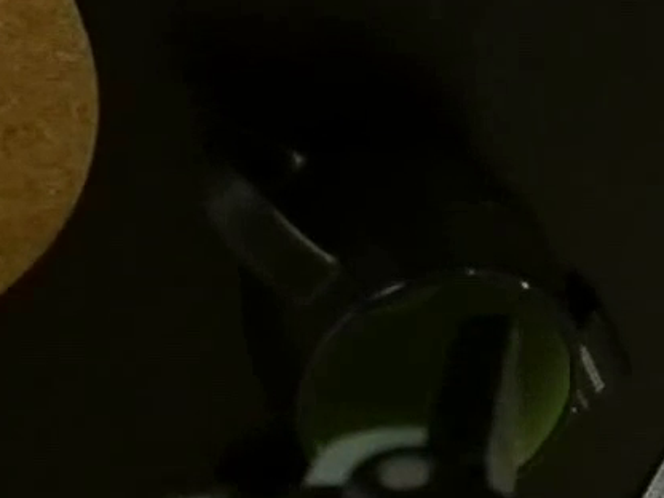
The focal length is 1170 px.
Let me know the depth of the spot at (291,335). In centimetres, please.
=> 35.7
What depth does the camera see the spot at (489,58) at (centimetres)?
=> 41.8
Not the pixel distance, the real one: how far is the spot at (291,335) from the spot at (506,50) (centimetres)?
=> 13.6
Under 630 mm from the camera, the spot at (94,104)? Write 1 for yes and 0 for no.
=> 1
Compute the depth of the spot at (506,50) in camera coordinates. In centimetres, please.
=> 41.8
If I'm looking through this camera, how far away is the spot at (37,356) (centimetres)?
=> 44.7
